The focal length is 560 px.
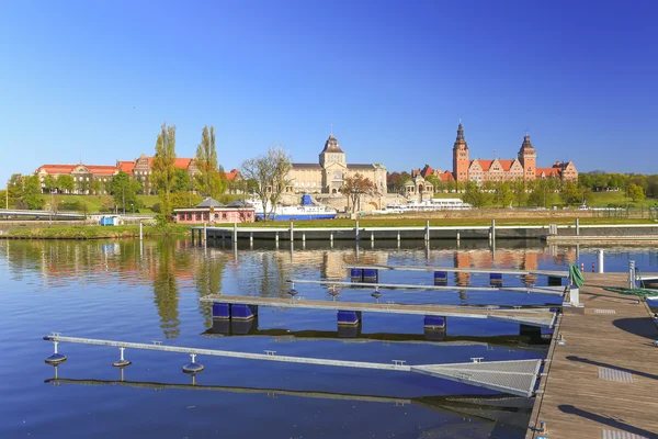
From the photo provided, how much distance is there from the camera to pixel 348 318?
2244cm

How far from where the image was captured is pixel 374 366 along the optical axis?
593 inches

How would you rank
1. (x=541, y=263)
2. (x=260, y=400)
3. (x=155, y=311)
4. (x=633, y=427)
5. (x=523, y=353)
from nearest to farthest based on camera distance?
(x=633, y=427), (x=260, y=400), (x=523, y=353), (x=155, y=311), (x=541, y=263)

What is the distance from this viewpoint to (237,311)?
23.7 metres

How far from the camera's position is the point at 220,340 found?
2075cm

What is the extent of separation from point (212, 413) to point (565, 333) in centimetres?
1021

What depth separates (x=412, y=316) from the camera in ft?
80.5

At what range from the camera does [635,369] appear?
506 inches

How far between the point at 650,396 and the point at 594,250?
49145 mm

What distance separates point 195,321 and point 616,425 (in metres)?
18.0

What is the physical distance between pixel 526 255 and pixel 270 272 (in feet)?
81.9

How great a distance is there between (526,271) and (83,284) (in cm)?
2668

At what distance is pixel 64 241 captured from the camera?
247 ft

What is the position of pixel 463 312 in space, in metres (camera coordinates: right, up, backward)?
(4.85, -3.35, -20.41)

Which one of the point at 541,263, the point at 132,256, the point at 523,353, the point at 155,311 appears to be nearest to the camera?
the point at 523,353

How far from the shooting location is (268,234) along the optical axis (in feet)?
238

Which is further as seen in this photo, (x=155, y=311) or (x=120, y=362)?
(x=155, y=311)

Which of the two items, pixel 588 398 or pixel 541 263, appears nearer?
pixel 588 398

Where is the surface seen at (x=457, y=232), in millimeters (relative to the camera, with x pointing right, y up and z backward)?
(15831, -1549, -69375)

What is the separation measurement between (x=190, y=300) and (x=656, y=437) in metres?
23.9

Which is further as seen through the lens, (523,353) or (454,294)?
(454,294)

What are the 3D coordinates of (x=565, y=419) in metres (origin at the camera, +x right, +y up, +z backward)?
(4.18, -3.54, -9.98)

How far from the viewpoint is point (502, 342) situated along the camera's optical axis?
786 inches
